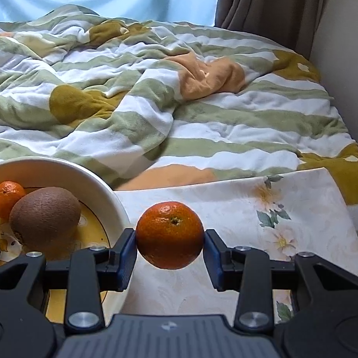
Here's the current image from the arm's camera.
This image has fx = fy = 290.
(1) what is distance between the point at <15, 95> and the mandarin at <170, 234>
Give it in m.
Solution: Approximately 0.645m.
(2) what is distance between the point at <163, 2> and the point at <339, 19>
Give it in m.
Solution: Approximately 0.781m.
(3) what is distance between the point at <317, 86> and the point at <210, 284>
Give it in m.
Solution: Approximately 0.772m.
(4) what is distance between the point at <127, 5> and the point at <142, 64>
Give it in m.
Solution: Approximately 0.640m.
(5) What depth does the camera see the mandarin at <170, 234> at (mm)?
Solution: Approximately 126mm.
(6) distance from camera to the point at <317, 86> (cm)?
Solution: Approximately 78.1cm.
